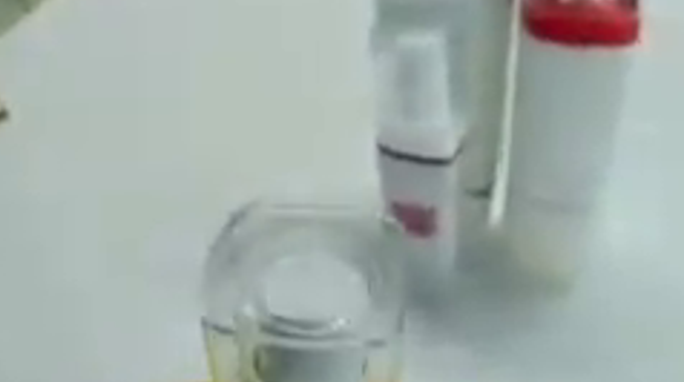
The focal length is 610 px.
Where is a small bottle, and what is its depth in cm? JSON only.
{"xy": [421, 127], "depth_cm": 18.8}
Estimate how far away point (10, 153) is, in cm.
36.8
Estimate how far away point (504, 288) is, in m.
0.241
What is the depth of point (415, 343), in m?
0.228
